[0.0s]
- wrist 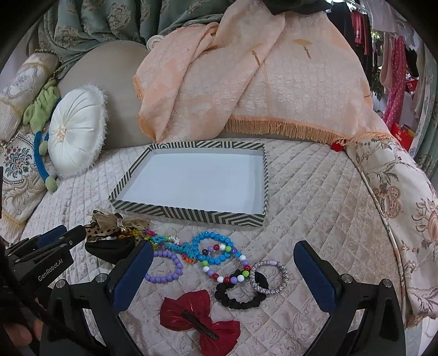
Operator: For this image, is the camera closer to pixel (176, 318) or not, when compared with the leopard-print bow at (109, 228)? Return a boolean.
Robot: true
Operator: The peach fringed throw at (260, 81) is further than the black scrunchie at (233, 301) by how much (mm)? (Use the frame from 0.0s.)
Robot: 199 mm
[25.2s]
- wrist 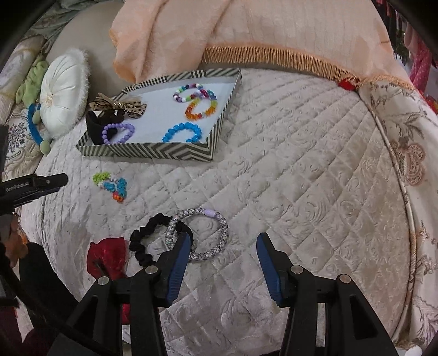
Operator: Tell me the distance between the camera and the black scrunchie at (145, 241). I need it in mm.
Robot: 169 mm
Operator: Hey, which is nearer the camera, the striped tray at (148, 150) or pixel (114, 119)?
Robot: the striped tray at (148, 150)
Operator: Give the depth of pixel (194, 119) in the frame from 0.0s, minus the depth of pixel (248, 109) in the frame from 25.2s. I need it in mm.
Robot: 227 mm
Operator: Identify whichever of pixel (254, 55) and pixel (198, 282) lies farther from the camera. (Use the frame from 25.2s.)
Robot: pixel (254, 55)
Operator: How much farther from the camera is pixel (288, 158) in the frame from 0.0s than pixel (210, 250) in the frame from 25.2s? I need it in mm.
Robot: 261 mm
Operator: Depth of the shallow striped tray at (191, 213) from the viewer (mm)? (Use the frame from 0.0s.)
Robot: 284 mm
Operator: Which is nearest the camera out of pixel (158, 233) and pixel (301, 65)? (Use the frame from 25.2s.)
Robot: pixel (158, 233)
